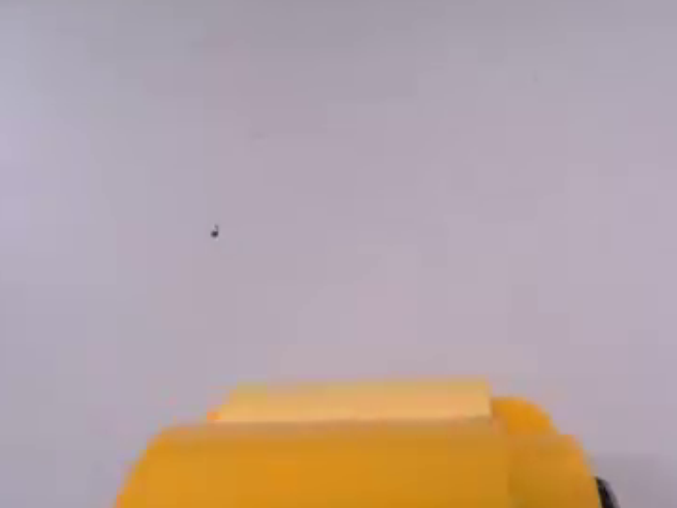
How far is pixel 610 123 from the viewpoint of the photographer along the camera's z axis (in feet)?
0.522

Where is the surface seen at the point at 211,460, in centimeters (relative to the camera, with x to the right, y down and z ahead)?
(-1.3, 2.2, 7.8)

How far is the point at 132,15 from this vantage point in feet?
0.705

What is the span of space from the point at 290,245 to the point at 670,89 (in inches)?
3.58

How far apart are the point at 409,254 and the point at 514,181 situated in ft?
0.093

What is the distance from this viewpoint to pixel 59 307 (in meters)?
0.150

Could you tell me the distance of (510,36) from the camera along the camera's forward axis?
0.600ft

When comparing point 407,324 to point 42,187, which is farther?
point 42,187

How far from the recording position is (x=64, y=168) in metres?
0.177

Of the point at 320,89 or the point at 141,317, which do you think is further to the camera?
the point at 320,89

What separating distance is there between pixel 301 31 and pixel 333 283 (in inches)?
3.35

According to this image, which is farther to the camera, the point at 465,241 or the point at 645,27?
the point at 645,27

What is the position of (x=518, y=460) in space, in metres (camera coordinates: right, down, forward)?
(0.020, 0.023, 0.082)

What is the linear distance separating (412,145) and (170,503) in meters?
0.108

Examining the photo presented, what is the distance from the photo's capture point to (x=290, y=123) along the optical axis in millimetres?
175

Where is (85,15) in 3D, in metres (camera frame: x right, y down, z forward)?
(-0.073, -0.069, 0.219)

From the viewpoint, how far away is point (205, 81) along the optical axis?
0.622ft

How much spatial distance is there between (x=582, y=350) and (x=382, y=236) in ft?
0.148

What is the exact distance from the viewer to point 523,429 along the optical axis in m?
0.094

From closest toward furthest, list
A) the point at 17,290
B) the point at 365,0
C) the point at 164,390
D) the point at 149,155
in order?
1. the point at 164,390
2. the point at 17,290
3. the point at 149,155
4. the point at 365,0

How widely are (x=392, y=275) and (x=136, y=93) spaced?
0.091 m

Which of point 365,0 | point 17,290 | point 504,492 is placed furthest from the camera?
point 365,0

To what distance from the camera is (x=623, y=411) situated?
11.7 cm
